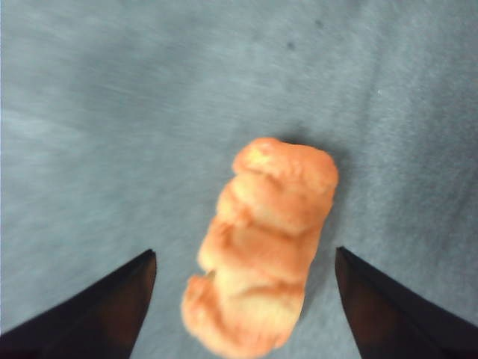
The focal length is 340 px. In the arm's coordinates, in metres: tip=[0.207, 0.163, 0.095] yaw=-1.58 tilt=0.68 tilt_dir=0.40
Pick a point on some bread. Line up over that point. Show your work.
Bread: at (261, 247)
Going straight down, the gripper lands at: (270, 260)
Gap right in the picture ~ -0.004 m
Gap up in the picture ~ 0.006 m
Picture right, in the arm's axes = (cos(yaw), sin(yaw)) = (cos(-1.58), sin(-1.58)) = (-0.009, -1.000)
Picture up, in the arm's axes = (-sin(yaw), cos(yaw)) = (1.000, -0.009)
Move = gap right * picture right + gap up * picture up = -0.004 * (-0.009, -1.000) + 0.006 * (1.000, -0.009) = (0.006, 0.004) m
Target = tip + move = (0.207, 0.163) + (0.006, 0.004) = (0.213, 0.167) m
Length of the move = sqrt(0.006**2 + 0.004**2) = 0.007 m
Lined up already (within 0.02 m)? 0.007 < 0.02, so yes
